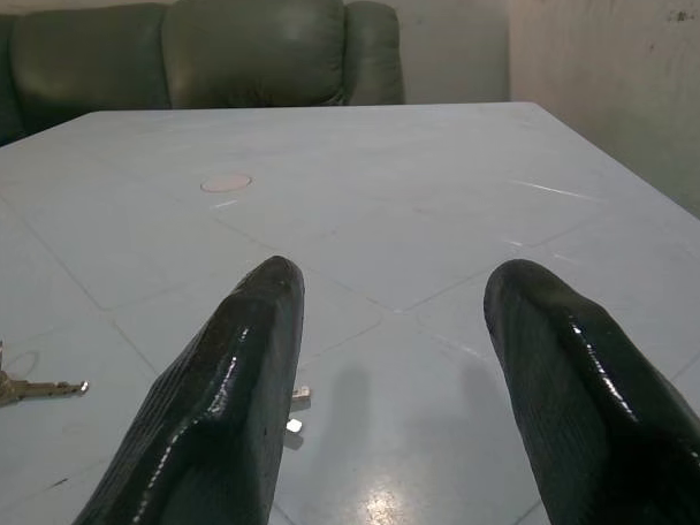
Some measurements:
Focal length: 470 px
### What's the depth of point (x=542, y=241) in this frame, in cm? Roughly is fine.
Looks like 32 centimeters.

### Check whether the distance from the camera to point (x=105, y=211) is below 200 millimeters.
no

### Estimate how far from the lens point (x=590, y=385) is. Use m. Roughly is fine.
That's 0.06 meters.

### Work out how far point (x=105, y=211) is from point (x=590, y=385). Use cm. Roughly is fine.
About 44 centimeters.

